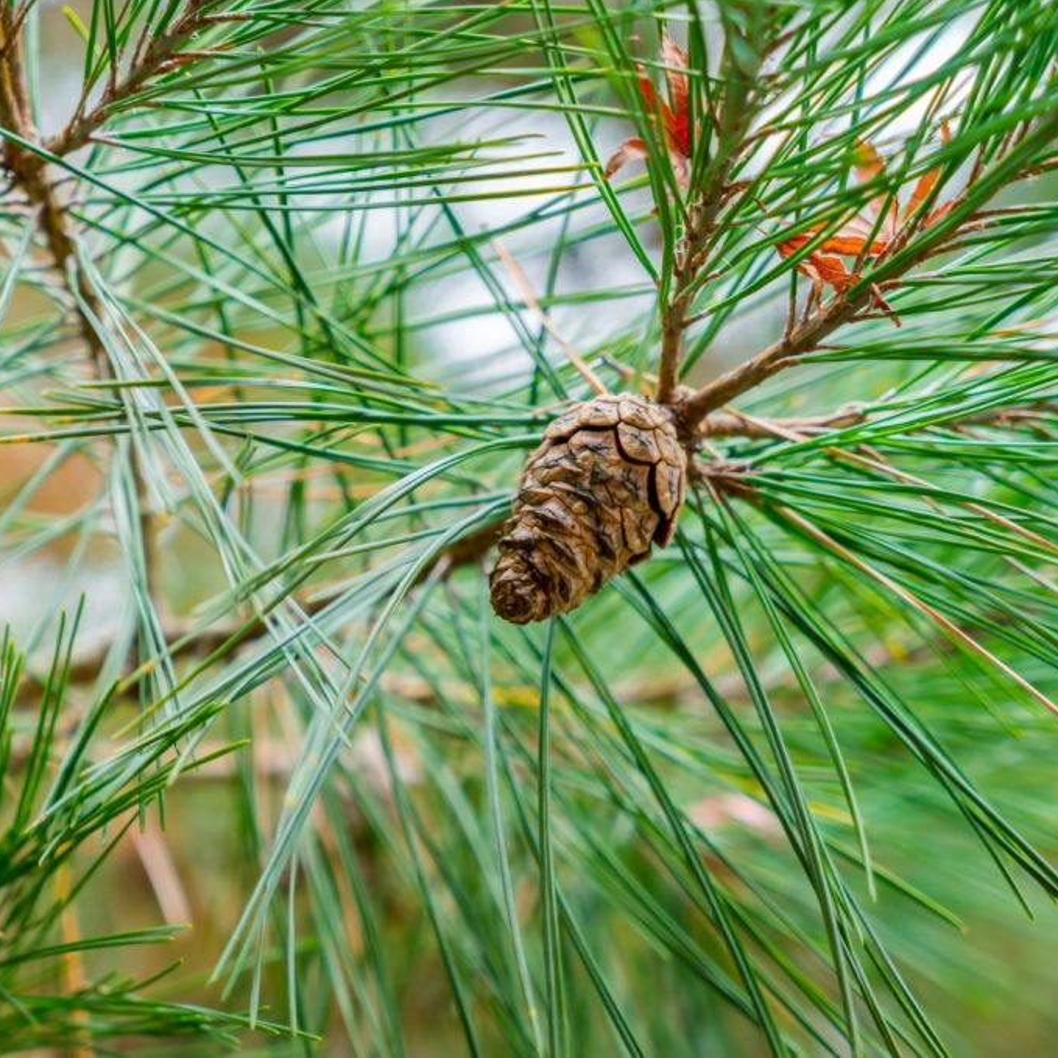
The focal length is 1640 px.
sensor-to-brown pine cone seen at (589, 507) distance:
11.6in
true length of the brown pine cone seen at (589, 507):
1.9in
the brown pine cone seen at (589, 507) width across:
1.1in
